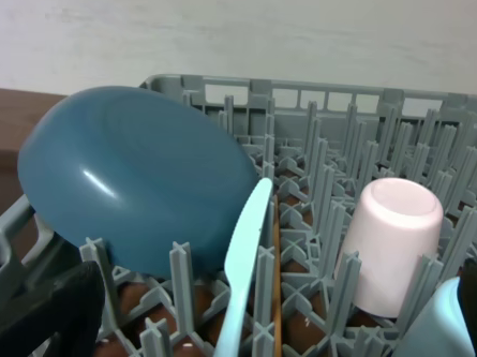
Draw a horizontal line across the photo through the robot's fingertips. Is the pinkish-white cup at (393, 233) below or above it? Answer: above
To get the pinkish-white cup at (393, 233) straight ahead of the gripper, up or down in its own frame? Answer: down
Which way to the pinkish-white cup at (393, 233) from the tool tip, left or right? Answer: right
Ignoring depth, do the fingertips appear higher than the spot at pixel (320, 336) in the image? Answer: yes
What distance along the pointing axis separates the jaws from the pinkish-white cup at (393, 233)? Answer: about 11.9cm
